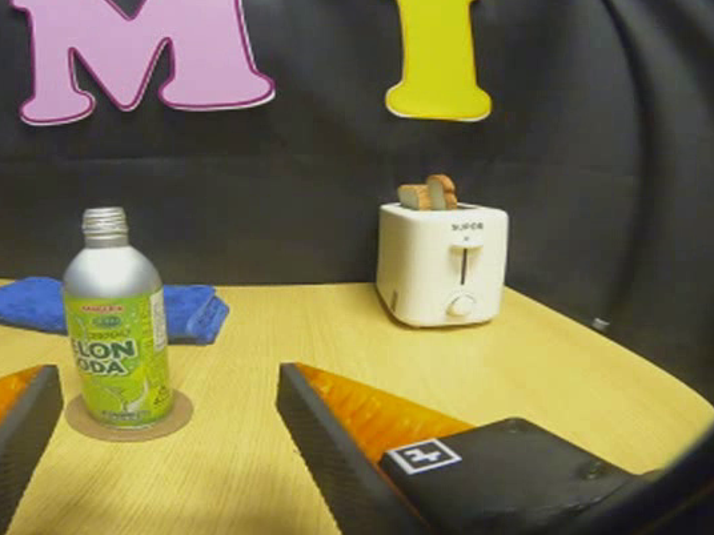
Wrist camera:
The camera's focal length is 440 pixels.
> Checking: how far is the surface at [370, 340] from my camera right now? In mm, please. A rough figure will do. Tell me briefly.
Maybe 467 mm.
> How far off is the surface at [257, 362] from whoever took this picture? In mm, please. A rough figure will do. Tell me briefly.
Close to 393 mm.
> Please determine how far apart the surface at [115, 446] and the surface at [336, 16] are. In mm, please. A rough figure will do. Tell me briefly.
About 622 mm apart.
